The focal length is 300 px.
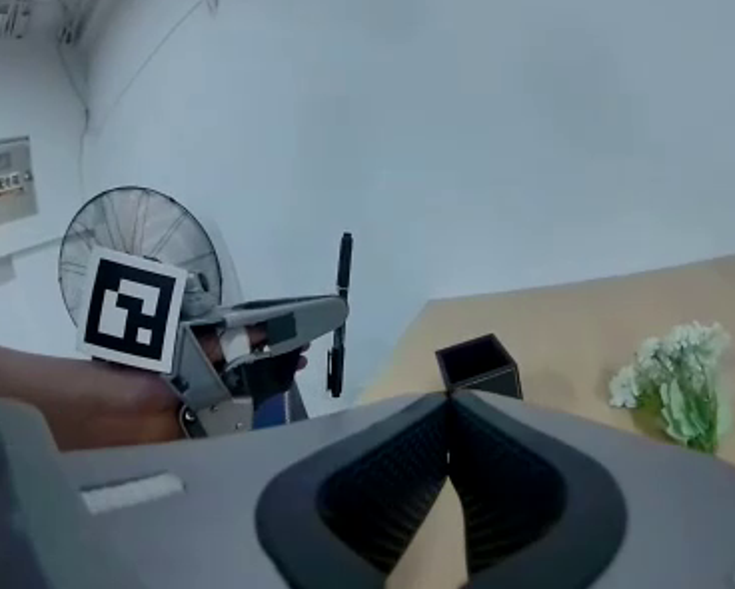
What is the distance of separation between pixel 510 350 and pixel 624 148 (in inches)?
22.14

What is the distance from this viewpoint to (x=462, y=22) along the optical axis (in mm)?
558

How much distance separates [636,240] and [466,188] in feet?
1.564

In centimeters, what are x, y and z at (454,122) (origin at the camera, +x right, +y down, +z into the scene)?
(20.9, -44.4, 67.8)

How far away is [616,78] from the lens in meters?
0.433

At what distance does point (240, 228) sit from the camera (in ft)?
4.006

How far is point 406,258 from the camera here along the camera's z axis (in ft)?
2.954

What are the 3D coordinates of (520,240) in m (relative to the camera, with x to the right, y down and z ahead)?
(0.398, -0.137, 0.714)

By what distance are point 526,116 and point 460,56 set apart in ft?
0.777

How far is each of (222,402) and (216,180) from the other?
125.3 cm

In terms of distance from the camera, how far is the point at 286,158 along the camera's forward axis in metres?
0.983

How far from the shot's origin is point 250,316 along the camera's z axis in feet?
0.701

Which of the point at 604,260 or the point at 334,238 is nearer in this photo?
the point at 604,260

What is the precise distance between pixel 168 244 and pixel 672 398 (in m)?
1.644

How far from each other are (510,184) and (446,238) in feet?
0.768

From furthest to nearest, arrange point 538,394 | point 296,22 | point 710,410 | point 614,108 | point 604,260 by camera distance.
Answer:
point 296,22 > point 604,260 > point 614,108 > point 538,394 > point 710,410

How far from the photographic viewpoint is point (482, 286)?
81.7 centimetres

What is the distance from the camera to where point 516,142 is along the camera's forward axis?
62.1cm

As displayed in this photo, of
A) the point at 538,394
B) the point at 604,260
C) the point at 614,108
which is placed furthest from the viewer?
the point at 604,260

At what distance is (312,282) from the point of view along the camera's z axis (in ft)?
3.700

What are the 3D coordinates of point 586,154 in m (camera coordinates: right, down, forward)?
(0.514, -0.332, 0.546)

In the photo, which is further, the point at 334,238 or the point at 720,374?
the point at 334,238
